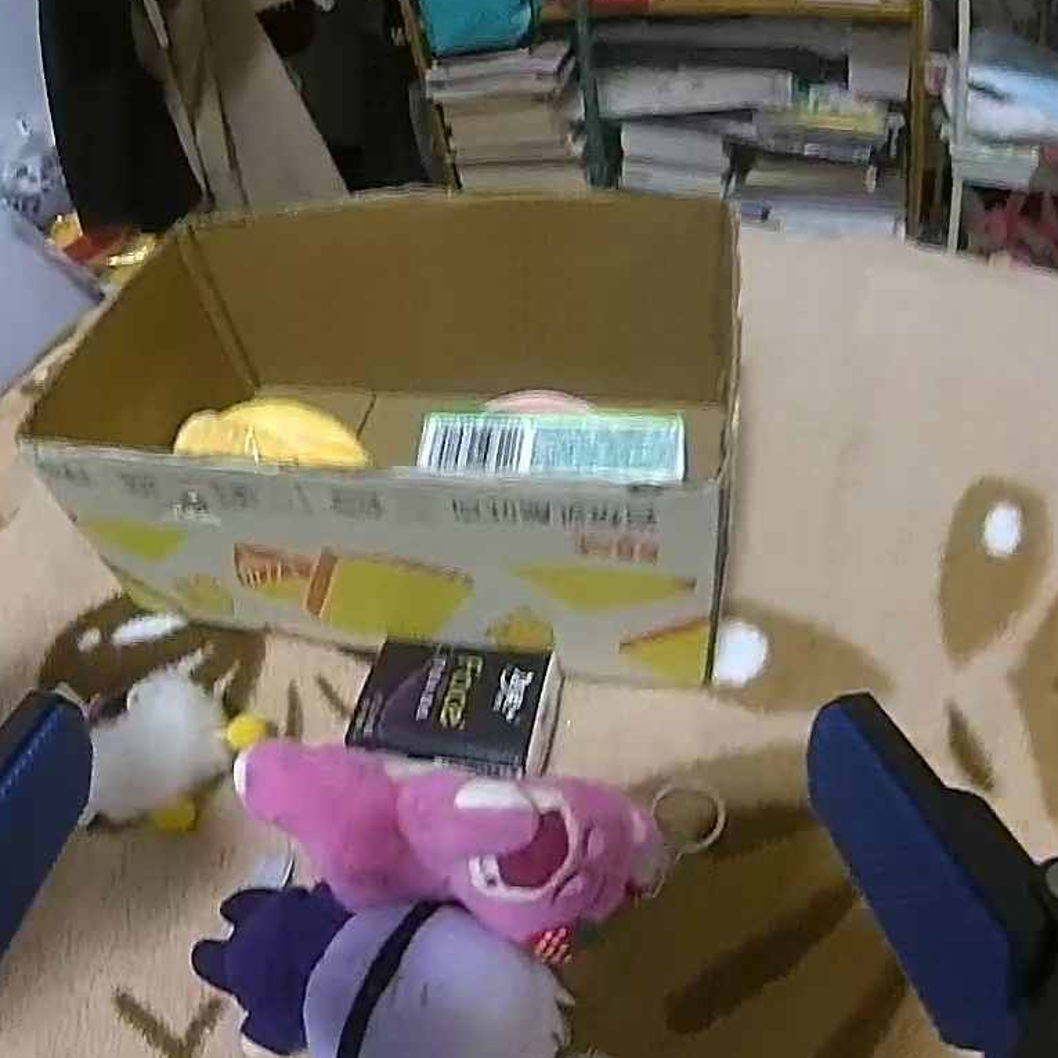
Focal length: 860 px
(1) If the pink bear at x=541, y=856 is your reference, is the cardboard box at x=396, y=307 up or down in this image?
Solution: up
(2) Tell me whether the cardboard box at x=396, y=307 has to head closer to the camera or farther from the camera to reach the pink bear at x=541, y=856.
Solution: closer
(3) Is the 14 inches opening of the gripper wide enough for the cardboard box at x=396, y=307?
Solution: yes
